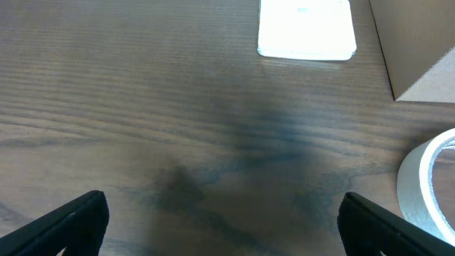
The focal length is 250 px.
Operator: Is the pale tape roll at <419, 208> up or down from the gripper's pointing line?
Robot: down
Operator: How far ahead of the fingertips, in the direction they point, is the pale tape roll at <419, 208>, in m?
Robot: approx. 0.034 m
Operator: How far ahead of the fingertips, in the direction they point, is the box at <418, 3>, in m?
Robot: approx. 0.127 m
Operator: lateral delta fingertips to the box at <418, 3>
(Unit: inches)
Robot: right: 5.6 in
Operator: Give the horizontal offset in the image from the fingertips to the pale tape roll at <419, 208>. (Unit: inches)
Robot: right: 4.5 in
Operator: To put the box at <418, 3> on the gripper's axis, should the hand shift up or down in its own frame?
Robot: up
